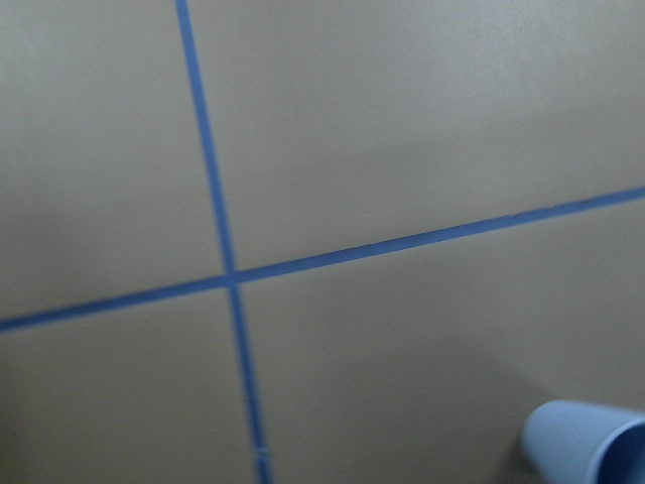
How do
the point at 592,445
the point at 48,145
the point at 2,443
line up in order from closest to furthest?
1. the point at 592,445
2. the point at 2,443
3. the point at 48,145

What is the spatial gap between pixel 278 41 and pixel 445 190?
190 millimetres

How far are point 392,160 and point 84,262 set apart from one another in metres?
0.261

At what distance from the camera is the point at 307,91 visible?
1.295 feet

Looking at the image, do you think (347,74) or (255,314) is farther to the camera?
(347,74)

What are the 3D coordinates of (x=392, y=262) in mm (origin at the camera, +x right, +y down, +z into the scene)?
(56, 14, 379)

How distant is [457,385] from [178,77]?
33.8cm

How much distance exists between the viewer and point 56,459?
1.143ft

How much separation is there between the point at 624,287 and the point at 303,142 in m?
0.290

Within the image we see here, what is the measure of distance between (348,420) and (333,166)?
0.202 m

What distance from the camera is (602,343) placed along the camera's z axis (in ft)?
1.238

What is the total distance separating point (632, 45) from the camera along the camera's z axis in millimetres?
412

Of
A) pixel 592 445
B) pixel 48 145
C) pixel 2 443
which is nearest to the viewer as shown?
pixel 592 445

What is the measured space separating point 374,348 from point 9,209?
311 mm

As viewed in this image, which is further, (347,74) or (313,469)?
(347,74)

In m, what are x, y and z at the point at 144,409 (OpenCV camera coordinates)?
(-0.135, 0.125, 0.356)

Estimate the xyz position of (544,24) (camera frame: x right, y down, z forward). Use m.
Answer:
(0.195, -0.194, 0.411)

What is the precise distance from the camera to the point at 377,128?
1.290 feet

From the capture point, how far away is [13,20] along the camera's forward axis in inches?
15.50

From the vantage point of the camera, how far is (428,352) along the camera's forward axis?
0.370 m

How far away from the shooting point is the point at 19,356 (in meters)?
0.357

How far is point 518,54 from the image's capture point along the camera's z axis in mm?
407
